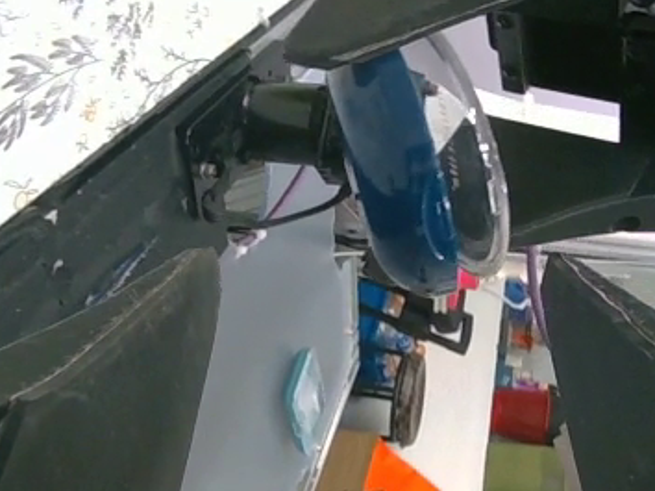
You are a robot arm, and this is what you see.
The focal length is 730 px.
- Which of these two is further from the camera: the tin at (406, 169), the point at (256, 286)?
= point at (256, 286)
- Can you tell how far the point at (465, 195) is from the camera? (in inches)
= 6.4
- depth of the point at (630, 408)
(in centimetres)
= 9.3
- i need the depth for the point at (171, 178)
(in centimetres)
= 46.5
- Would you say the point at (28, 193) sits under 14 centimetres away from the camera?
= no
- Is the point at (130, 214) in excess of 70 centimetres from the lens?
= no
